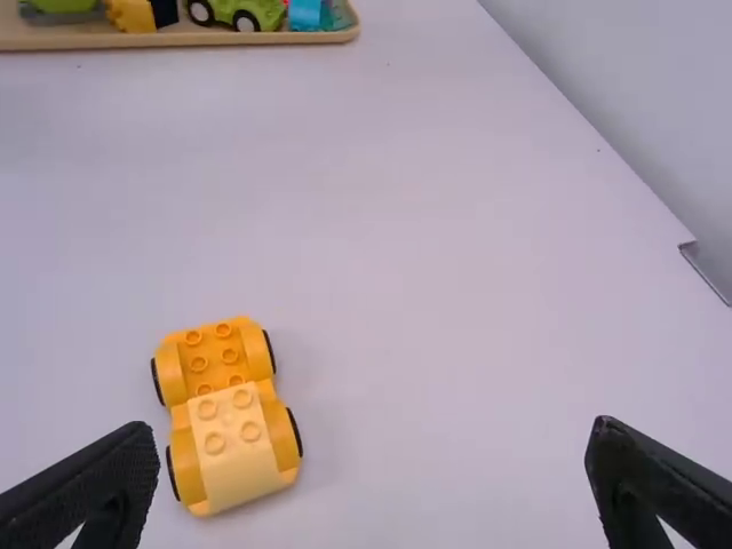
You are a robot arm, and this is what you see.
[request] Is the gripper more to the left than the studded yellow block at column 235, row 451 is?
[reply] No
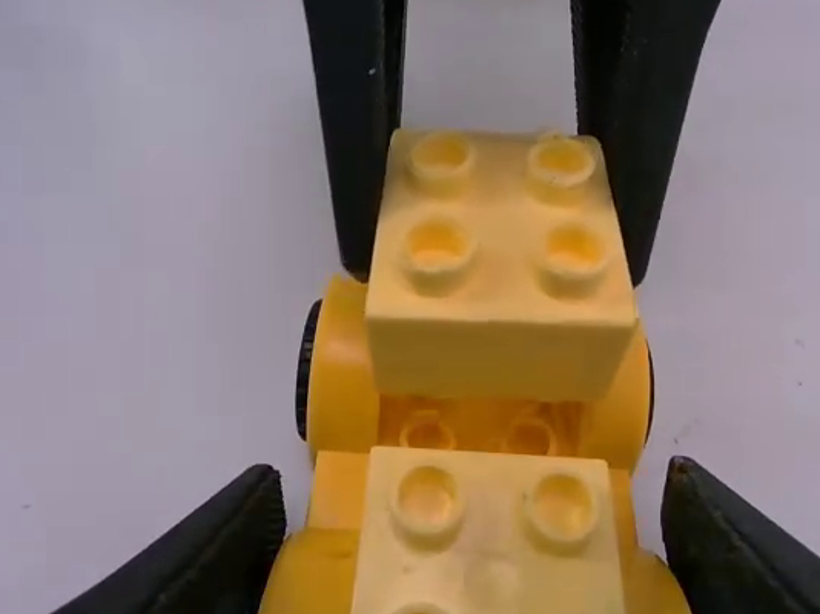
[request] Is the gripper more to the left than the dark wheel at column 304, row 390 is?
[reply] No
